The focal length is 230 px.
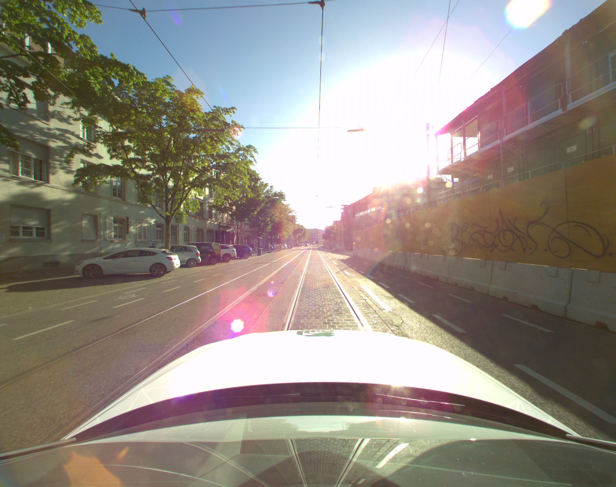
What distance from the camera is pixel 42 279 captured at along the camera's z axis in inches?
414

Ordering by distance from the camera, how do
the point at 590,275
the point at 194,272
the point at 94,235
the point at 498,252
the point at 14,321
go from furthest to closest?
1. the point at 94,235
2. the point at 194,272
3. the point at 498,252
4. the point at 14,321
5. the point at 590,275

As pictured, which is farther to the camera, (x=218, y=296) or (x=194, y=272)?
(x=194, y=272)

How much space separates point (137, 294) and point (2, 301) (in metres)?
3.42

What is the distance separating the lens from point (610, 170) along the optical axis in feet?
13.0

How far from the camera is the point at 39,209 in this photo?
1193 centimetres

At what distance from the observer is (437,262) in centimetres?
949

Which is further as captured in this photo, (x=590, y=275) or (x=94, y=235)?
(x=94, y=235)

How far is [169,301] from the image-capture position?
6374 millimetres

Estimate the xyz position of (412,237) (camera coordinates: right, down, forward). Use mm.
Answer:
(5164, -244, 11886)

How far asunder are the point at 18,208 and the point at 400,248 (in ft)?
64.3

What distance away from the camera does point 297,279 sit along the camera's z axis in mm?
9870

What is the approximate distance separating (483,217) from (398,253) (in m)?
7.22

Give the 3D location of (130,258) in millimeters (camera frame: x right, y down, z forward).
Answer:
(-9152, 809, 11587)

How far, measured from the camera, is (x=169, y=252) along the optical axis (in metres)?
12.4

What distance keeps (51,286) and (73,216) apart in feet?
21.7

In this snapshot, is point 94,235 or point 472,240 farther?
point 94,235

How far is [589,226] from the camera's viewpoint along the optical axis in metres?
4.27

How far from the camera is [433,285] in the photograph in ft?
27.2

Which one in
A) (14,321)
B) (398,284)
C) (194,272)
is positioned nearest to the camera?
(14,321)

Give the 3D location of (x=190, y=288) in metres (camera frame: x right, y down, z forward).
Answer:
(-4.39, 1.63, 8.30)

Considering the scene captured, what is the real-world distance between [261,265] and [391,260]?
8.96 m

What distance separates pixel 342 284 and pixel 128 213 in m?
17.9
